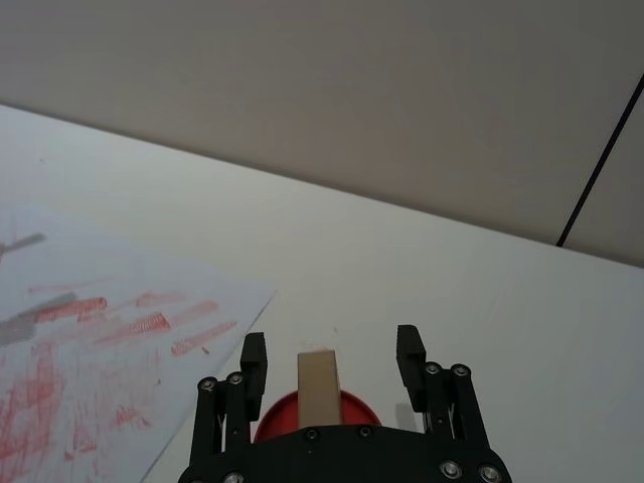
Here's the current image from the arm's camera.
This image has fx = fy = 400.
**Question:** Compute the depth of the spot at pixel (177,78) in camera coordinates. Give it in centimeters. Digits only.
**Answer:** 40.2

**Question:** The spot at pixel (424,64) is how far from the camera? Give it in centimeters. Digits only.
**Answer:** 30.4

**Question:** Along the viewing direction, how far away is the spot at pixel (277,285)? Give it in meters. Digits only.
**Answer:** 0.292

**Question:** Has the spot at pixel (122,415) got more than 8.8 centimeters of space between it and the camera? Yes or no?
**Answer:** yes

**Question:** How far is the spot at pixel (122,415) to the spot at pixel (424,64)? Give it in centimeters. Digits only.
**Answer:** 30.8

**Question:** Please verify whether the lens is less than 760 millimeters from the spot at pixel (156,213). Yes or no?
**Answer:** yes

